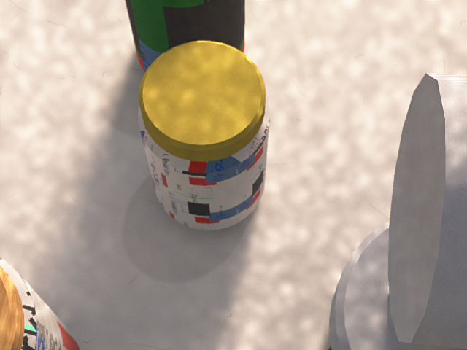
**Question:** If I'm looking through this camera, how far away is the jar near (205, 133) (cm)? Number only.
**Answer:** 33.4

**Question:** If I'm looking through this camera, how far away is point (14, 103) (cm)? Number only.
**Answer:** 45.8

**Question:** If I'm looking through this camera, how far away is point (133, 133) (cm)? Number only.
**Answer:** 44.9

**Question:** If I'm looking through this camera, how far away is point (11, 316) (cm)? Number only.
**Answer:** 27.7

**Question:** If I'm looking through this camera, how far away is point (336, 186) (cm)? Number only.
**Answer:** 43.3

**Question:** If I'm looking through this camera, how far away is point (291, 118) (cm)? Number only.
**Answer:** 45.2

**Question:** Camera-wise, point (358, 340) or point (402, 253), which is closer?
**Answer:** point (402, 253)

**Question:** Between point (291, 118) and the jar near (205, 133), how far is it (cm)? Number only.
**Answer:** 12.9

